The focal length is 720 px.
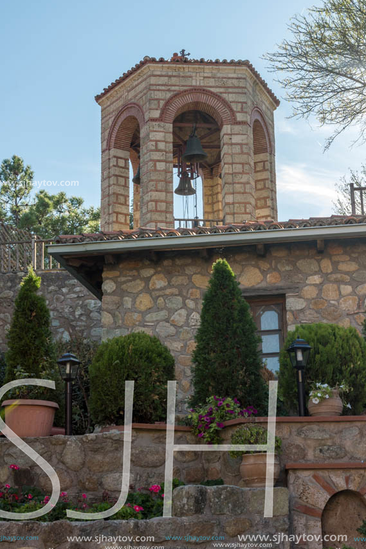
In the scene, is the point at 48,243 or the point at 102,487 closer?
the point at 102,487

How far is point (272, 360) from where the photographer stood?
990 centimetres

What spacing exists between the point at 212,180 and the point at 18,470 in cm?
1051

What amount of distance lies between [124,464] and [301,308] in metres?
3.63

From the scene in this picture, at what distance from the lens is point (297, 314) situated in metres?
9.86

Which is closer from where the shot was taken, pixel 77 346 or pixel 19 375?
pixel 19 375

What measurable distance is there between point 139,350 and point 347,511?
285 cm

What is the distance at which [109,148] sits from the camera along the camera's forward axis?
50.7 feet

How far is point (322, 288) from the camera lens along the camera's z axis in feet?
32.5

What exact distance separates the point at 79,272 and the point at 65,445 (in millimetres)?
3793

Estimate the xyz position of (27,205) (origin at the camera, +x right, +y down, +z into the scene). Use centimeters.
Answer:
(-533, -237, 2474)

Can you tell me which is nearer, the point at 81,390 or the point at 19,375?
the point at 19,375

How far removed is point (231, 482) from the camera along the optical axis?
24.0ft

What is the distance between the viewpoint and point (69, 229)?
77.2 ft

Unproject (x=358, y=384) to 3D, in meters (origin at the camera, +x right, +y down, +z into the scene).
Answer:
(1.91, 1.20, 7.86)

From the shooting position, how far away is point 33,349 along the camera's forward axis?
890 cm

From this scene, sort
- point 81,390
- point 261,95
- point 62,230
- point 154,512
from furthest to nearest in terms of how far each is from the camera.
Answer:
point 62,230 > point 261,95 > point 81,390 > point 154,512

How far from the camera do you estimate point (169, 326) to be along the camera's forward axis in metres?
10.0

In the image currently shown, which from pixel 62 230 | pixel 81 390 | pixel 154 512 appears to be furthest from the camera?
pixel 62 230

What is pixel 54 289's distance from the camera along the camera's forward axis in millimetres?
16447

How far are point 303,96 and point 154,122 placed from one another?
3.47 meters

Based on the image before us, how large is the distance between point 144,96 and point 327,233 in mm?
6690

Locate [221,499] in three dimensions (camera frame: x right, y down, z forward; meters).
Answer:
(0.35, 2.05, 6.58)
